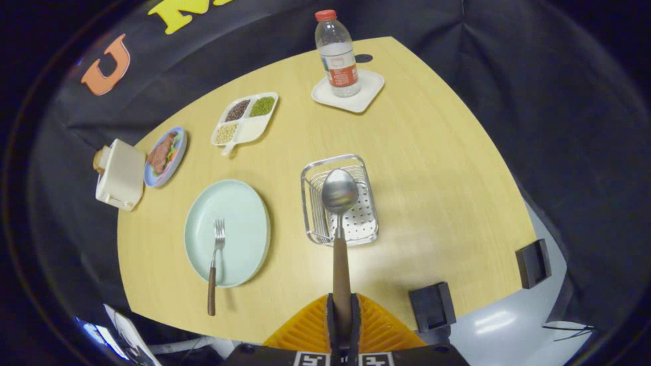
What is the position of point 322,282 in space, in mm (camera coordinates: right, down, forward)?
(-8, 163, 277)

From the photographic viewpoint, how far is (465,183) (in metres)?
0.277

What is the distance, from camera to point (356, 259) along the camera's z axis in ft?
0.912

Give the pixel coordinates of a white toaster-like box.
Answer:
(118, 174)

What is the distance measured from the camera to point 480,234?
23.9 cm

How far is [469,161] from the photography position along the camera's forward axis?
0.290m

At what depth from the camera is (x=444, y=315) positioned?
0.614ft

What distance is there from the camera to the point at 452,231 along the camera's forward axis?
0.255 m

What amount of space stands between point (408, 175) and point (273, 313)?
0.332m

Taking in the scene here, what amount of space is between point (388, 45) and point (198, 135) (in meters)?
0.614

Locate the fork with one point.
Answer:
[215,263]

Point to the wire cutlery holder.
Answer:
[359,223]

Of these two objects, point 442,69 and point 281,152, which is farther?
point 442,69

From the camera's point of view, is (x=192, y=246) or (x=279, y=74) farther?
(x=279, y=74)

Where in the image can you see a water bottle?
(337, 54)

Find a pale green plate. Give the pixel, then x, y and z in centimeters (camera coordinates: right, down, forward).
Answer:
(246, 210), at (-13.9, 5.1, 35.1)

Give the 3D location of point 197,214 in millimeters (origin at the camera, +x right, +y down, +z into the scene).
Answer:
(-258, 64, 368)

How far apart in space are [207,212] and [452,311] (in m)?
0.451

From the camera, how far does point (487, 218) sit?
9.64 inches

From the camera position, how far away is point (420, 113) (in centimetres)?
35.3

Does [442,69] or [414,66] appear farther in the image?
[442,69]

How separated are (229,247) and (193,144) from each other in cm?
35.9

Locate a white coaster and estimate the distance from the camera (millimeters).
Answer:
(358, 102), 394 millimeters
